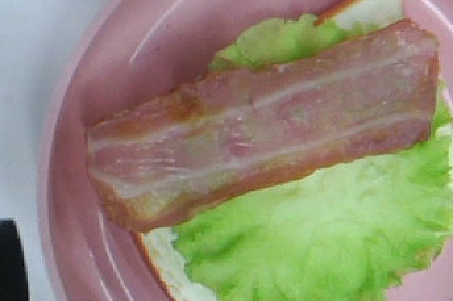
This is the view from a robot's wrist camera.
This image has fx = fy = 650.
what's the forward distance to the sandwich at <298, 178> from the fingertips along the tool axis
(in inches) 4.2 in.
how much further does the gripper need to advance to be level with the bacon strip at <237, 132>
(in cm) 10.4 cm.
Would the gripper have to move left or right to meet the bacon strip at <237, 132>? Left.
